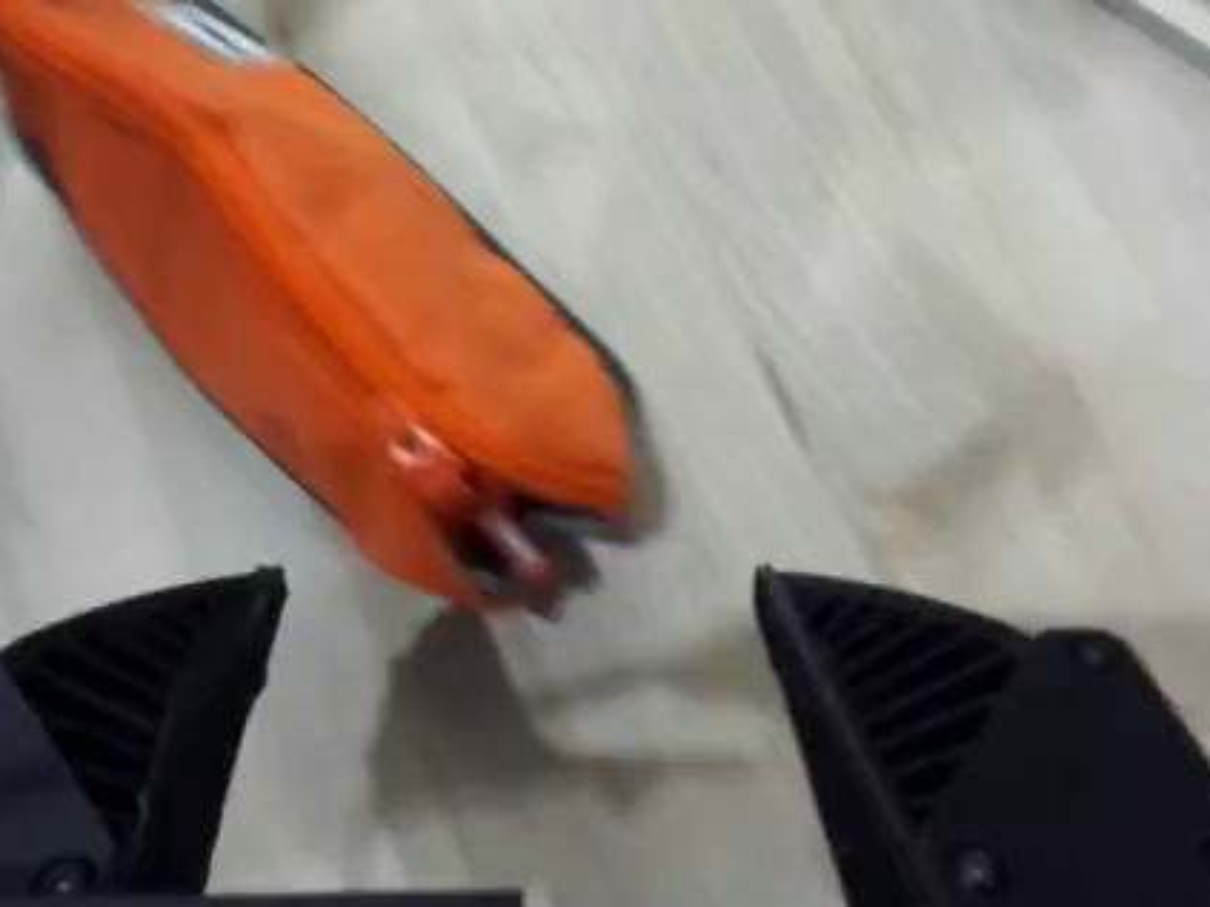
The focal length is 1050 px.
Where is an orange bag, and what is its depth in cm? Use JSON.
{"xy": [361, 330], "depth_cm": 22.1}
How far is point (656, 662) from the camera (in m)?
0.290
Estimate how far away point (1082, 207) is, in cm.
27.4
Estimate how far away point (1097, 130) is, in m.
0.275
